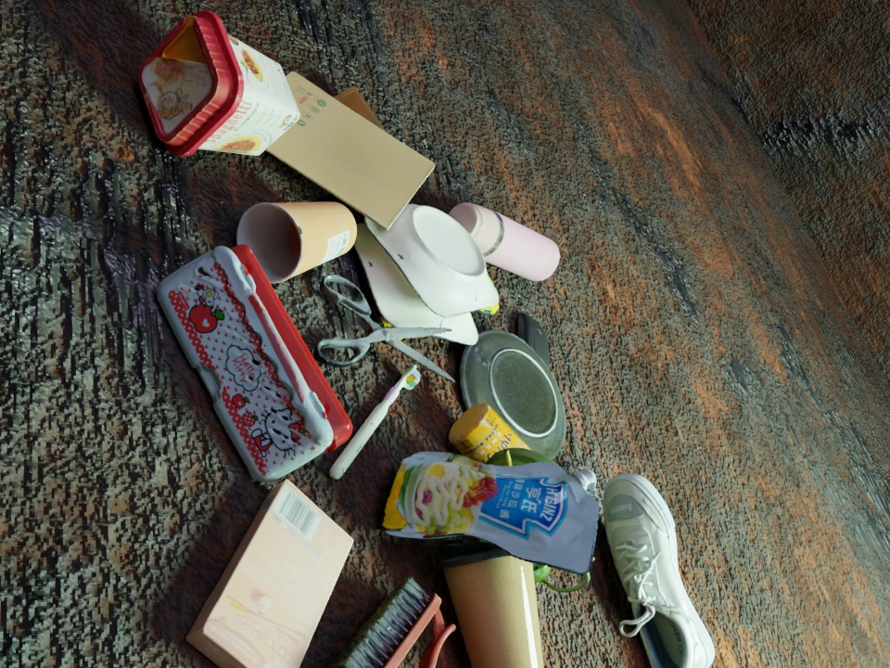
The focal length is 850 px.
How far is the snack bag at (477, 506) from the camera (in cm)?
78.1
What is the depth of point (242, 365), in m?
0.698
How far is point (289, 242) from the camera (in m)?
0.830
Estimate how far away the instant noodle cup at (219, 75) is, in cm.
85.8
